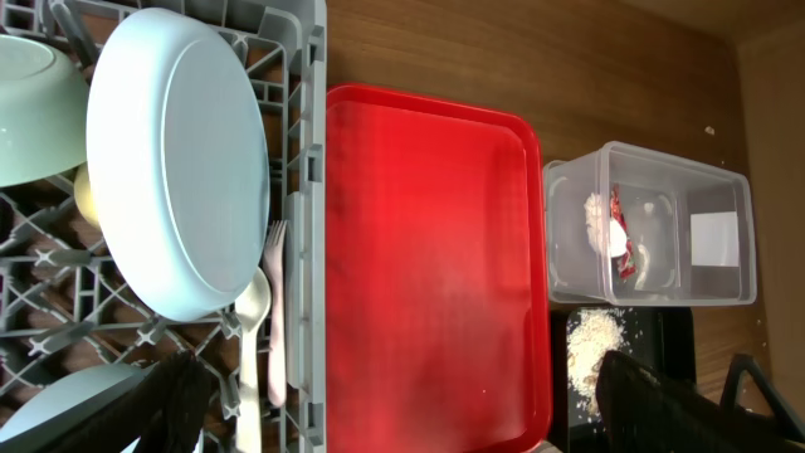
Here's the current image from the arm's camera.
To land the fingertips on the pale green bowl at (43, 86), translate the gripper 197 mm left, 44 mm up and 162 mm forward.
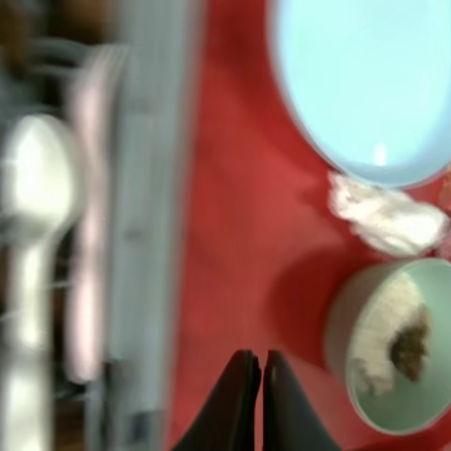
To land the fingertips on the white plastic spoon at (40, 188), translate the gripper 94 mm left, 11 mm up and 91 mm forward.
